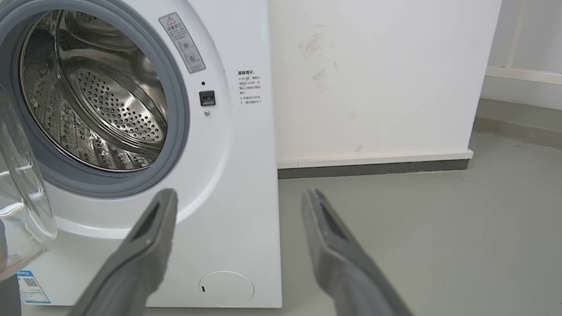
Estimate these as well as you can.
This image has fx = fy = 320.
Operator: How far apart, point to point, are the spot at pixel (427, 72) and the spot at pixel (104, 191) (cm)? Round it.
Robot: Going straight from the spot at pixel (427, 72) to the spot at pixel (104, 191) covers 96 cm.
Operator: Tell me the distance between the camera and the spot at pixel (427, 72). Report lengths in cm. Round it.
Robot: Relative to the camera, the spot at pixel (427, 72) sits at a depth of 105 cm.
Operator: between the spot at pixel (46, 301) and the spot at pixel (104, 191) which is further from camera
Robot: Of the pair the spot at pixel (46, 301) and the spot at pixel (104, 191), the one farther out is the spot at pixel (46, 301).
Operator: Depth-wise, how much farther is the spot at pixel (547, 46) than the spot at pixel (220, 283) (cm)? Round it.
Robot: The range offset of the spot at pixel (547, 46) beyond the spot at pixel (220, 283) is 68 cm.
